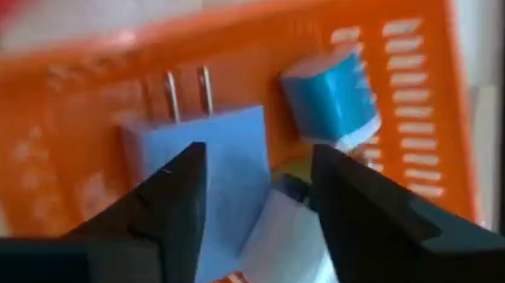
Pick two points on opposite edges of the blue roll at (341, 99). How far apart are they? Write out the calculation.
Real size ≈ 3.3 cm
Endpoints: (294, 116), (371, 90)
Size in pixels = √((371 − 294)² + (116 − 90)²) = 81 px
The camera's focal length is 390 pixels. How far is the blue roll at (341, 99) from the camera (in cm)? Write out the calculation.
Depth = focal length × real size ÷ size in pixels = 390 × 3.3 ÷ 81 = 15.9 cm
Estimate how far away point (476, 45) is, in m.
0.256
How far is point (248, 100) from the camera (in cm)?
17.0
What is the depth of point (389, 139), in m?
0.172
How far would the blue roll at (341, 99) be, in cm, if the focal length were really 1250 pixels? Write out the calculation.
Depth = focal length × real size ÷ size in pixels = 1250 × 3.3 ÷ 81 = 50.9 cm
